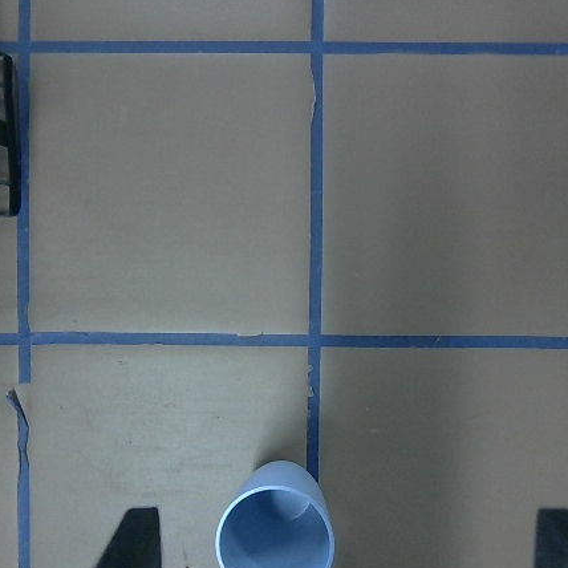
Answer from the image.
With 560 millimeters more along my pointing direction, would I still be short of the cup at (275, 544)? Write 1 for yes and 0 for no. Answer: 0
I want to point straight at the cup at (275, 544). In my camera view, up or down? Answer: down
For the cup at (275, 544), what's the left/right correction for the gripper? A rough figure will do. Answer: 30 millimeters left
